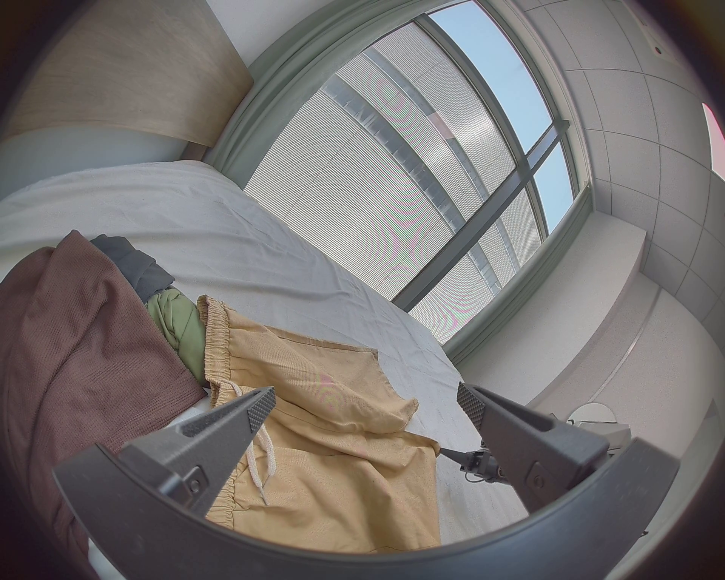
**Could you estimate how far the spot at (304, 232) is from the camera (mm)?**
1116 mm

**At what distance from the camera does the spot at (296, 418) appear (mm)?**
218 mm

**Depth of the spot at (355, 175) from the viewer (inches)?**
41 in

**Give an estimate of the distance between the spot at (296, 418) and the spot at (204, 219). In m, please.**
0.53 m

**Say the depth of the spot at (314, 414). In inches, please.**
9 in

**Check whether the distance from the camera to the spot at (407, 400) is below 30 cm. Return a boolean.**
False

